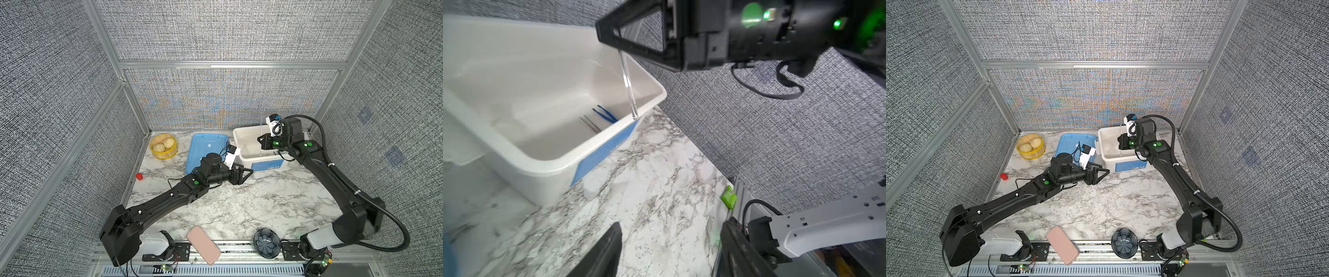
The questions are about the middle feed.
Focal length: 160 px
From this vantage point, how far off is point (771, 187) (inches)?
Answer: 24.7
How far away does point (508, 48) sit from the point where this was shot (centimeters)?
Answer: 25.1
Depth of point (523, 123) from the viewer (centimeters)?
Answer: 32.9
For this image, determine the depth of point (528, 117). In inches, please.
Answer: 13.4
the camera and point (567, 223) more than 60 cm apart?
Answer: Nope
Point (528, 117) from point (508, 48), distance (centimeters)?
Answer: 13.8
